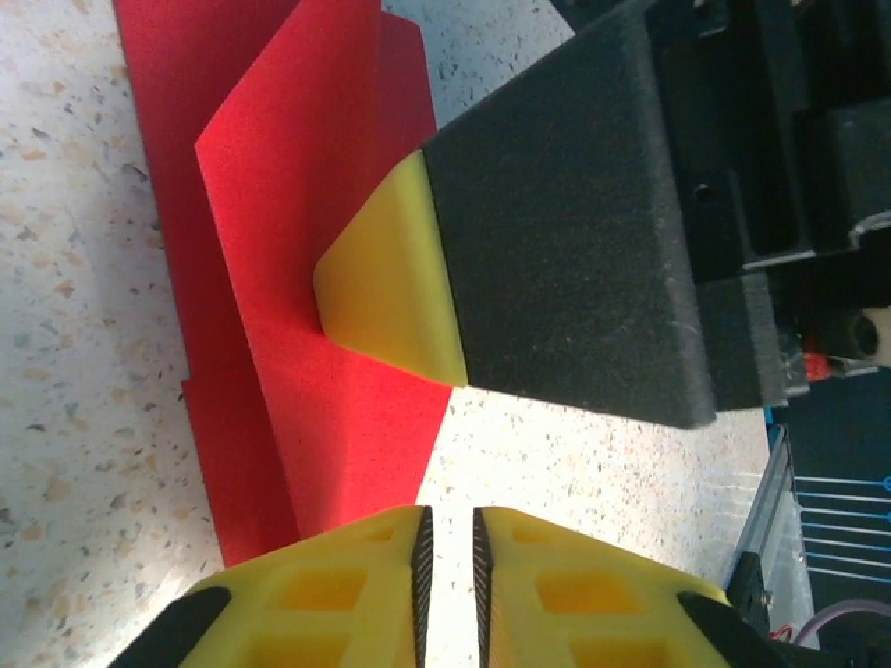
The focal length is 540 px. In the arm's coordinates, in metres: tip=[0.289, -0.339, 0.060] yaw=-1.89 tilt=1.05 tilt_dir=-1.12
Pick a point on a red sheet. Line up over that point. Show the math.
Red sheet: at (313, 434)
Going straight down, the gripper lands at: (293, 507)
Gap right in the picture ≈ 0.003 m
Gap up in the picture ≈ 0.016 m
Picture right, in the arm's axes = (cos(yaw), sin(yaw)) = (cos(-1.89), sin(-1.89)) = (-0.314, -0.949)
Picture up, in the arm's axes = (-sin(yaw), cos(yaw)) = (0.949, -0.314)
Move = gap right × picture right + gap up × picture up = 0.003 × (-0.314, -0.949) + 0.016 × (0.949, -0.314) = (0.014, -0.008) m
Goal = tip + move = (0.289, -0.339) + (0.014, -0.008) = (0.303, -0.347) m
Distance to move = √(0.014² + (-0.008)²) = 0.016 m
Lined up before the move (within 0.02 m)? 0.016 < 0.02, so yes
